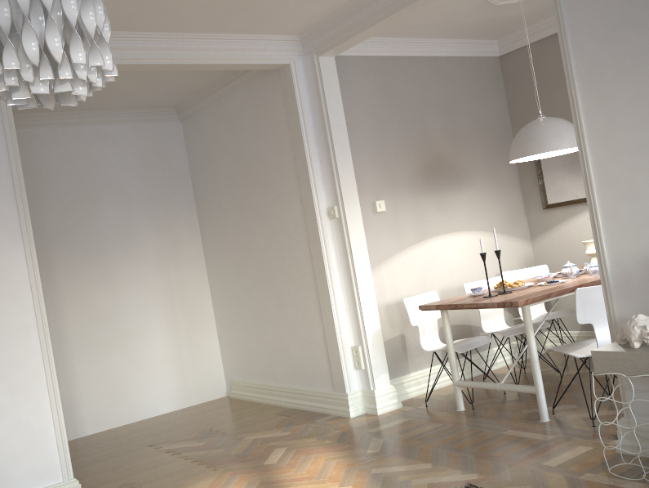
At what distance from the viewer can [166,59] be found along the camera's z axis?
4721 mm

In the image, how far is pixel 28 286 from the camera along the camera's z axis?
161 inches

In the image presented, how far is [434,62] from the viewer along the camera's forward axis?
6134mm

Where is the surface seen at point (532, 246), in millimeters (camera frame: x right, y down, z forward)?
(1863, 22, 6590)

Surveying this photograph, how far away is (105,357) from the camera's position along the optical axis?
6.27m

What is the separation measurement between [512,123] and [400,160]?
139 cm

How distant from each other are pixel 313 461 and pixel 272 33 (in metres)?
2.89

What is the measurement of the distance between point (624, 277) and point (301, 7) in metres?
2.56

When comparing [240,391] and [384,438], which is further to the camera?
[240,391]

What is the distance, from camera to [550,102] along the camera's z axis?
624 centimetres

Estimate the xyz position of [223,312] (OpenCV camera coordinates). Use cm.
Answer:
(-95, 64, 674)

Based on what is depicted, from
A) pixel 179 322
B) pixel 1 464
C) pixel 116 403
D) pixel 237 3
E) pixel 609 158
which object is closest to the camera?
pixel 609 158

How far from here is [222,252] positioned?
6.59 meters

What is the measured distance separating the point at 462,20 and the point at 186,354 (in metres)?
3.77

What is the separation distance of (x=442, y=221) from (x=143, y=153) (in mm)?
2808

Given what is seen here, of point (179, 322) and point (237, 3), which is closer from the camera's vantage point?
point (237, 3)

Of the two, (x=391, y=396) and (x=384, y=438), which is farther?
(x=391, y=396)

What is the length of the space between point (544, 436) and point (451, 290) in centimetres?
201

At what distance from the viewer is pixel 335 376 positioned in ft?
17.6

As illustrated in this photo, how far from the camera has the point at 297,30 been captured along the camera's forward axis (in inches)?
202

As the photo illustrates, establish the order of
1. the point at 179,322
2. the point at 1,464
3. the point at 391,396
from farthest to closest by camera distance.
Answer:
the point at 179,322 → the point at 391,396 → the point at 1,464

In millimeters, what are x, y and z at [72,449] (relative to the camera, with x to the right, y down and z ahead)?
(-2002, 1634, 5652)

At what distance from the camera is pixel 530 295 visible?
4.46 metres
